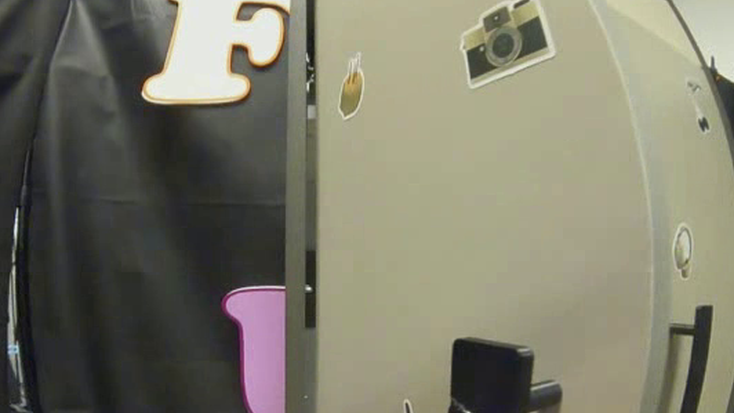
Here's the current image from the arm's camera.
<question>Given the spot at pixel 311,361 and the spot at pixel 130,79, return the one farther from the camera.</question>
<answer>spot at pixel 130,79</answer>
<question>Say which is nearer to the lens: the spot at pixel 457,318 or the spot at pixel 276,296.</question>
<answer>spot at pixel 457,318</answer>
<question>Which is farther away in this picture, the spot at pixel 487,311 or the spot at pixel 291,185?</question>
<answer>spot at pixel 291,185</answer>
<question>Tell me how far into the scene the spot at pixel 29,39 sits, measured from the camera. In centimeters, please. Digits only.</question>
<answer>53.5</answer>
